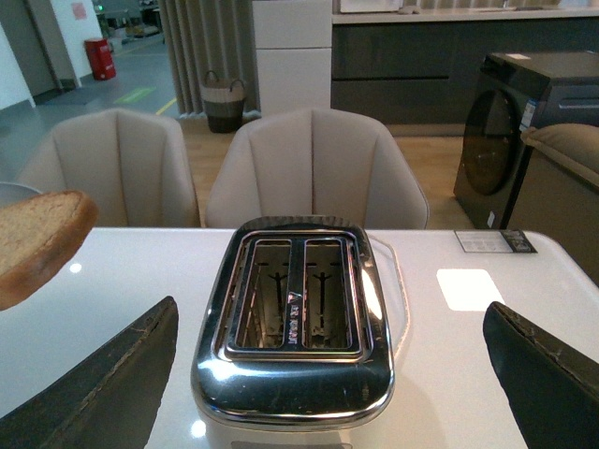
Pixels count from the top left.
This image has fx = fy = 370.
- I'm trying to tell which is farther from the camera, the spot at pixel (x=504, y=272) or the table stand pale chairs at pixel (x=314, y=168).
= table stand pale chairs at pixel (x=314, y=168)
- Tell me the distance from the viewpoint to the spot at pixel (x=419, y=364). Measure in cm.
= 49.6
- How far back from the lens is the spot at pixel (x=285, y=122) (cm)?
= 86.9
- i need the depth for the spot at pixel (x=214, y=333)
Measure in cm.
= 30.0
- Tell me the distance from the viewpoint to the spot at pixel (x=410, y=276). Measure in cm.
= 64.9
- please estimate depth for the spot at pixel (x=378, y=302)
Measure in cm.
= 32.3
